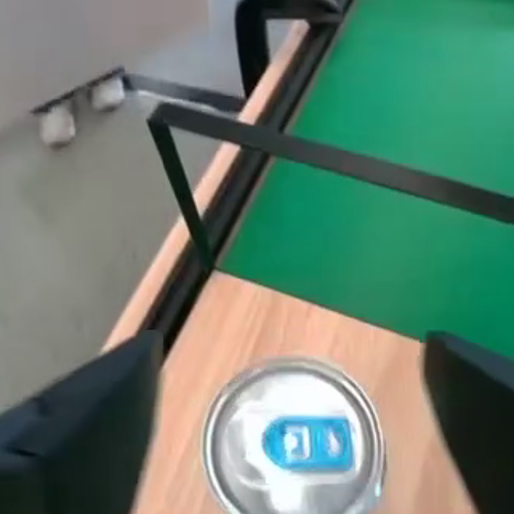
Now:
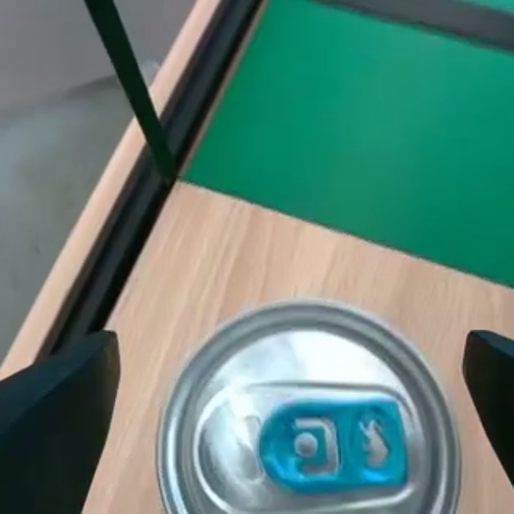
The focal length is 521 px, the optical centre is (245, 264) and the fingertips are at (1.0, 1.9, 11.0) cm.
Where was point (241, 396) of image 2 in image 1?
[256, 413]
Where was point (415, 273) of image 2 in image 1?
[401, 347]
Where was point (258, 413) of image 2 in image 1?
[262, 423]
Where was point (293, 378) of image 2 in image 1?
[286, 404]
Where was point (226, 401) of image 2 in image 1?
[243, 417]
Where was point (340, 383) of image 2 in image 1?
[315, 408]
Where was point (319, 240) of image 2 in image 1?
[325, 320]
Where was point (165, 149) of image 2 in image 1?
[206, 245]
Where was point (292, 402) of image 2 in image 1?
[283, 416]
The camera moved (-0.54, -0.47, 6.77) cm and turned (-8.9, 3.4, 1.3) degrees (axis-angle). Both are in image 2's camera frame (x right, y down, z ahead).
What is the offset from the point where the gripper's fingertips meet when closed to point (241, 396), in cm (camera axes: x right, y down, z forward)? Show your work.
In image 1: (256, 413)
Lens distortion: small
With the camera's turn undone = (256, 413) rotated by (8.9, -3.4, -1.3) degrees = (228, 329)
Parallax in y = 329 − 396 = -67 px
Pixels from centre = 329 − 264 = 65 px
Depth = (focal length × move down − pixels from centre × move ahead) / parallax = (521 × (-0.47) − 65 × 6.77) / (-67) = (-244.87 − 440.05) / (-67) = -684.92 / (-67) = 10.2 cm
Right of the camera = (x − centre x) × depth / focal length = (241 − 245) × 10.2 / 521 = -0.1 cm
Down from the camera = (y − centre y) × depth / focal length = (396 − 264) × 10.2 / 521 = 2.6 cm
From the fingertips = (right, down, depth) − fingertips = (-0.1, 2.6, 10.2) − (1.0, 1.9, 11.0) = (-1.1, 0.7, -0.8) cm
Between the fingers? yes
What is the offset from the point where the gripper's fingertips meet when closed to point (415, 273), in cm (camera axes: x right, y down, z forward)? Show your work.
In image 1: (401, 347)
Lens distortion: small
With the camera's turn undone = (401, 347) rotated by (8.9, -3.4, -1.3) degrees = (367, 262)
Parallax in x = 367 − 415 = -48 px
Pixels from centre = 367 − 245 = 122 px
Depth = (focal length × move right − pixels from centre × move ahead) / parallax = (521 × (-0.54) − 122 × 6.77) / (-48) = (-281.34 − 825.94) / (-48) = -1107.28 / (-48) = 23.1 cm
Right of the camera = (x − centre x) × depth / focal length = (415 − 245) × 23.1 / 521 = 7.5 cm
Down from the camera = (y − centre y) × depth / focal length = (273 − 264) × 23.1 / 521 = 0.4 cm
From the fingertips = (right, down, depth) − fingertips = (7.5, 0.4, 23.1) − (1.0, 1.9, 11.0) = (6.5, -1.5, 12.1) cm
Between the fingers? no
